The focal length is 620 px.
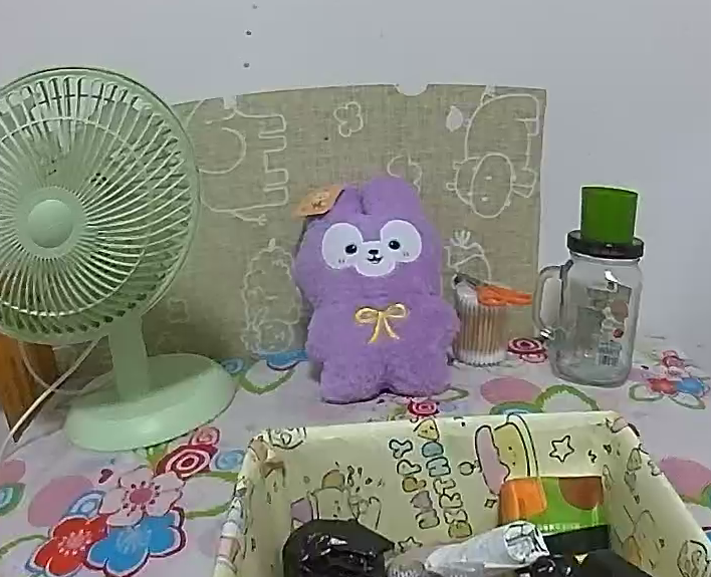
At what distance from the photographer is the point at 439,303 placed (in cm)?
56.8

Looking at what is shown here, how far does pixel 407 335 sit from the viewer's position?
0.542 meters

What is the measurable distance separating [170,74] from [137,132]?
221 mm

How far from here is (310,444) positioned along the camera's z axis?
0.988 ft

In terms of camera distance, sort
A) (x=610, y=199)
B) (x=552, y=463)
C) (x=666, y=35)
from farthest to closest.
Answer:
(x=666, y=35) → (x=610, y=199) → (x=552, y=463)

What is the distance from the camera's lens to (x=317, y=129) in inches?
24.77

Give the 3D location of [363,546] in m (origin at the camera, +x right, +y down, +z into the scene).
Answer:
(0.002, 0.119, 0.269)

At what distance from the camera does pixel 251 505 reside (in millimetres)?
260

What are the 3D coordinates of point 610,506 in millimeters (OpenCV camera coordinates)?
(130, 107, 280)

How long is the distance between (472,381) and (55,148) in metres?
0.419

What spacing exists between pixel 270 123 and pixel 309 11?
12.6 cm

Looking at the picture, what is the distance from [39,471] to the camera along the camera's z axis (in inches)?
19.00

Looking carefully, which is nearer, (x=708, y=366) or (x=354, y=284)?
(x=354, y=284)

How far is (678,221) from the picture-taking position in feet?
2.169

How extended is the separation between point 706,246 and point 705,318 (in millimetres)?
96

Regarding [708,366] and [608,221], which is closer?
[608,221]

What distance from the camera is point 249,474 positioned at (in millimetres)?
272
